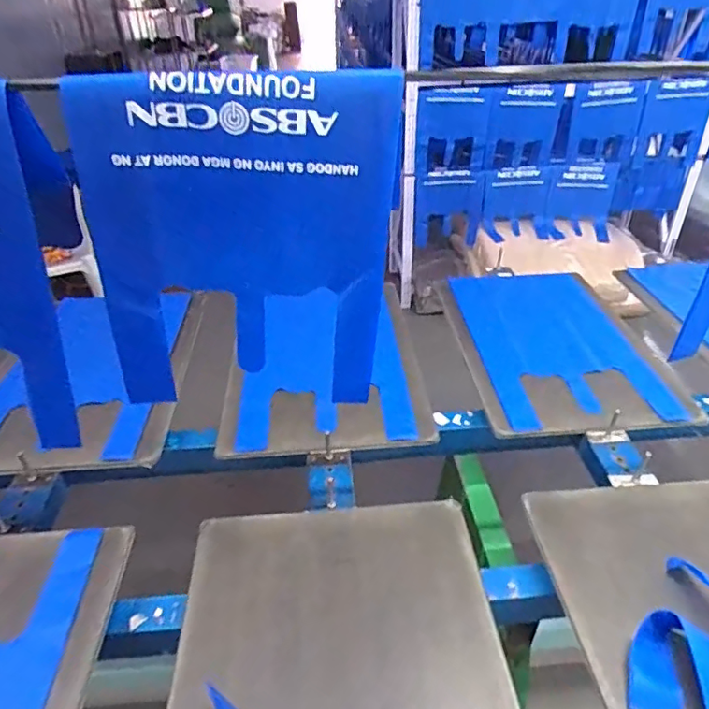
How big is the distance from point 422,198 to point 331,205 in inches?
89.41

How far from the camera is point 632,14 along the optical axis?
89.34 inches

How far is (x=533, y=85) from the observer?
2.415 meters

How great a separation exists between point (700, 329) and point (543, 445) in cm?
45.5

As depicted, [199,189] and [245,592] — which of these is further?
[245,592]

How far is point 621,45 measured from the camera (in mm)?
2357

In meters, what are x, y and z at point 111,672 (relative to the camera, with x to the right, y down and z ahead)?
(-0.506, 0.662, 1.114)

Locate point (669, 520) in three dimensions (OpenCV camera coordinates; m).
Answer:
(0.505, 0.266, 0.856)

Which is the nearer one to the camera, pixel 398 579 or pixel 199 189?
pixel 199 189

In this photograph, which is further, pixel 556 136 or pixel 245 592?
pixel 556 136

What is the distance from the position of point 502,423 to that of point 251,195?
0.645 meters

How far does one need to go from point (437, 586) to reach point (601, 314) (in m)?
0.842

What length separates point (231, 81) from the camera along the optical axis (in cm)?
52.6

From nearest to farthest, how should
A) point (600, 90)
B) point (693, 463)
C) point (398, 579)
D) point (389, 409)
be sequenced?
point (398, 579) → point (389, 409) → point (693, 463) → point (600, 90)

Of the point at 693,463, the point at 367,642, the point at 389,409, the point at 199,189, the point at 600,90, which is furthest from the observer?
the point at 600,90

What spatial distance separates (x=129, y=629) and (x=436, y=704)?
1.400 ft

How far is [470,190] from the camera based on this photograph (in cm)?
273.0

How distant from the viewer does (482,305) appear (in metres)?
1.347

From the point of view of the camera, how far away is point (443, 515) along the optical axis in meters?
0.813

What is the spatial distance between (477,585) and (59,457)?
69.9 cm

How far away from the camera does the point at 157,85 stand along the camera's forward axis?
522 millimetres

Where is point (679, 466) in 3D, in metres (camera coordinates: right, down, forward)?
(1.177, 0.405, 1.934)

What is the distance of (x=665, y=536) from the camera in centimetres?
85.2
